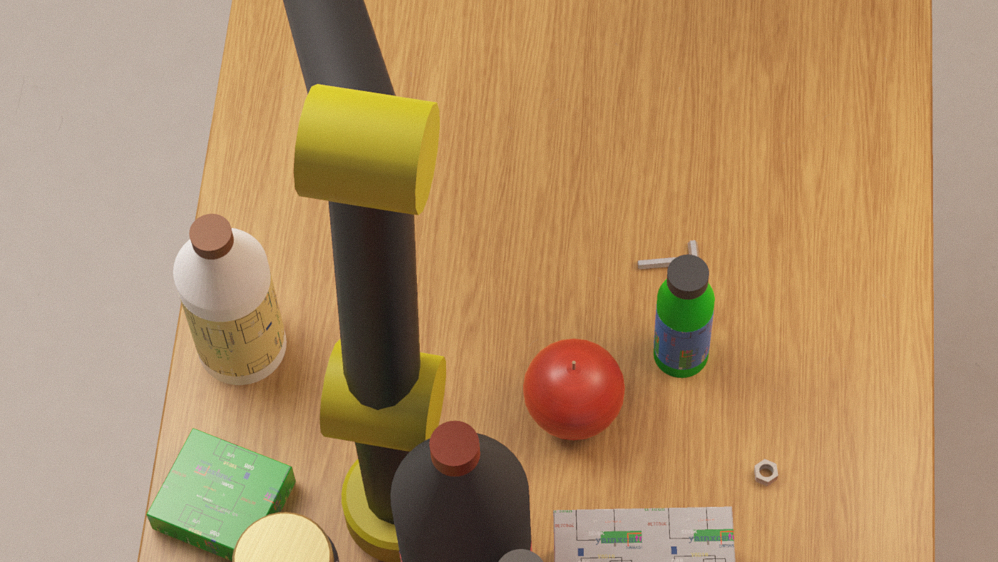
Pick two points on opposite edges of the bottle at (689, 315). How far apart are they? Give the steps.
True size ≈ 4.1 cm
Endpoints: (656, 313), (712, 318)
Apparent size = √((712 − 656)² + (318 − 313)²) = 56 px
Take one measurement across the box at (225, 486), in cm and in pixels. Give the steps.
True size ≈ 7.9 cm
Endpoints: (201, 547), (241, 447)
Apparent size = √((241 − 201)² + (547 − 447)²) = 108 px
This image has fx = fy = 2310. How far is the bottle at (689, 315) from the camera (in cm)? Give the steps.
Distance = focal length × true size / apparent size = 2310 × 4.1 / 56 = 169.1 cm
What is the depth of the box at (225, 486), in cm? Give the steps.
Distance = focal length × true size / apparent size = 2310 × 7.9 / 108 = 169.0 cm
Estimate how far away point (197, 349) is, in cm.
174.3
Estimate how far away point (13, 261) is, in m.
2.562
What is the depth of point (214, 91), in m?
2.661
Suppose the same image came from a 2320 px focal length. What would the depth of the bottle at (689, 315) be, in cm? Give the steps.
Distance = focal length × true size / apparent size = 2320 × 4.1 / 56 = 169.9 cm
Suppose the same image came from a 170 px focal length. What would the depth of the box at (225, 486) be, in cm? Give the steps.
Distance = focal length × true size / apparent size = 170 × 7.9 / 108 = 12.4 cm
